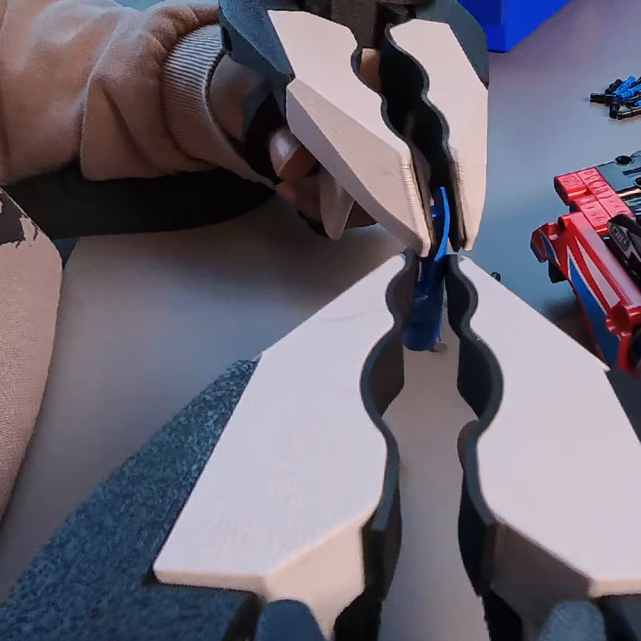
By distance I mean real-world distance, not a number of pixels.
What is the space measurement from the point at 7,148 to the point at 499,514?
0.393 metres

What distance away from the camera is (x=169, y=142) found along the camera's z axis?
0.341 meters

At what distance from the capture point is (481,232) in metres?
0.266

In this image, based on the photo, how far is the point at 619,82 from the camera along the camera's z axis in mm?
318

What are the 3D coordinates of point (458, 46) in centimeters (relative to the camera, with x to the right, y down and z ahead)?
(4.9, -9.4, 18.4)

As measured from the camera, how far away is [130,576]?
0.070 metres

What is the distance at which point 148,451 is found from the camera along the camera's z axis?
0.281 feet

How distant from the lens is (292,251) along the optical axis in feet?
0.979

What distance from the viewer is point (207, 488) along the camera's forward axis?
7.9 centimetres

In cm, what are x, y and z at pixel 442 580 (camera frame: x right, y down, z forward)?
(3.9, 7.9, 16.7)

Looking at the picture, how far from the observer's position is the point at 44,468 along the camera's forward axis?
24.6 centimetres

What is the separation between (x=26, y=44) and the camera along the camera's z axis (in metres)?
0.355

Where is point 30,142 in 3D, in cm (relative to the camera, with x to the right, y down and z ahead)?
(-16.1, -10.5, 37.0)
